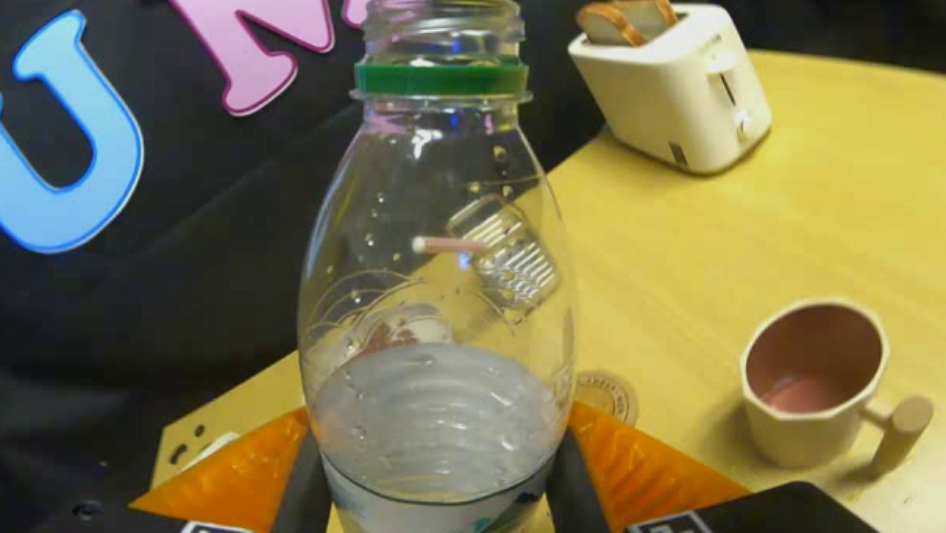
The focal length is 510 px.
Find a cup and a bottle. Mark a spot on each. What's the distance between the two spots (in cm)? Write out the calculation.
Cup: pixel (814, 360), depth ≈ 23.9 cm
Bottle: pixel (439, 285), depth ≈ 9.0 cm
Gap in the image plane ≈ 24.7 cm
Depth gap = 23.9 - 9.0 = 14.9 cm
Straight-line distance = √(gap in the image plane² + depth gap²) = √(24.7² + 14.9²) = 28.8 cm
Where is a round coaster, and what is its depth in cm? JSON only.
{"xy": [606, 391], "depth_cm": 36.3}
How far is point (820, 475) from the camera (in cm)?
20.0
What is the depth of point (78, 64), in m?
0.542
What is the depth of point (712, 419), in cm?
28.8
